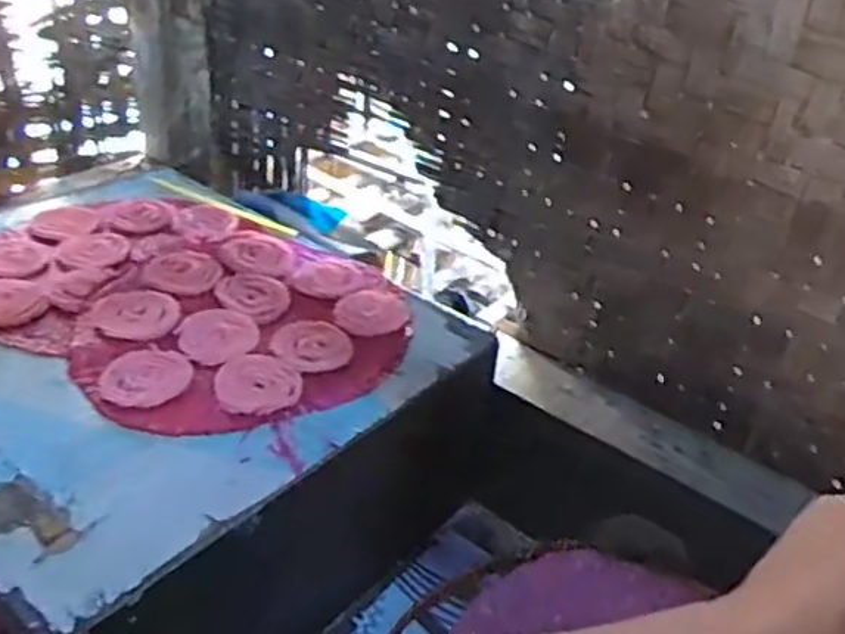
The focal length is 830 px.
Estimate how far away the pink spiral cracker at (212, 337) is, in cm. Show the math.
Opposite edges: (176, 337), (259, 337)
Real size ≈ 8.5 cm
Apparent size = 259 − 176 = 83 px
Depth = focal length × real size ÷ apparent size = 830 × 8.5 ÷ 83 = 85.0 cm
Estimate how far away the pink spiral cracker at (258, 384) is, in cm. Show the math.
Opposite edges: (213, 384), (303, 384)
Real size ≈ 8.5 cm
Apparent size = 303 − 213 = 90 px
Depth = focal length × real size ÷ apparent size = 830 × 8.5 ÷ 90 = 78.4 cm
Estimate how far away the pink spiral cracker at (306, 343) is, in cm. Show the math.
Opposite edges: (268, 347), (354, 347)
Real size ≈ 8.7 cm
Apparent size = 354 − 268 = 86 px
Depth = focal length × real size ÷ apparent size = 830 × 8.7 ÷ 86 = 84.0 cm
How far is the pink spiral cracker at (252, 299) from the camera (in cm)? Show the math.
Opposite edges: (222, 279), (286, 311)
Real size ≈ 7.9 cm
Apparent size = √((286 − 222)² + (311 − 279)²) = 72 px
Depth = focal length × real size ÷ apparent size = 830 × 7.9 ÷ 72 = 91.1 cm
